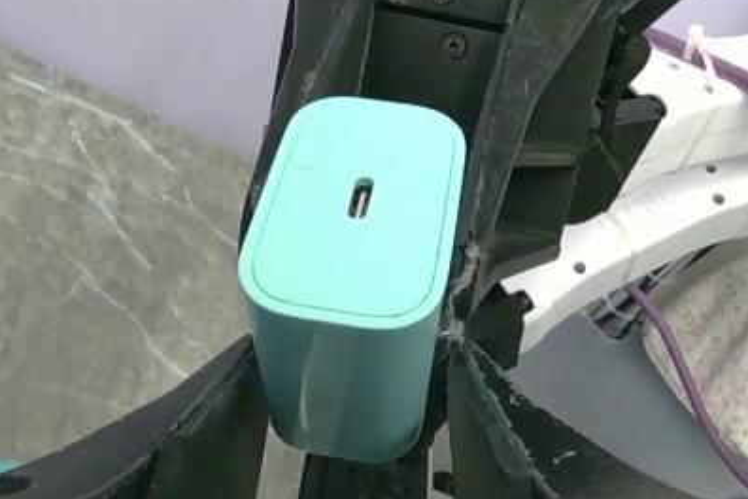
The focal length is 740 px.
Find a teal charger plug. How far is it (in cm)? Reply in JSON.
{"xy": [344, 261], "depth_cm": 9.5}
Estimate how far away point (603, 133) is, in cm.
29.4
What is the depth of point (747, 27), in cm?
63.6
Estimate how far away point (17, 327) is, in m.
0.435
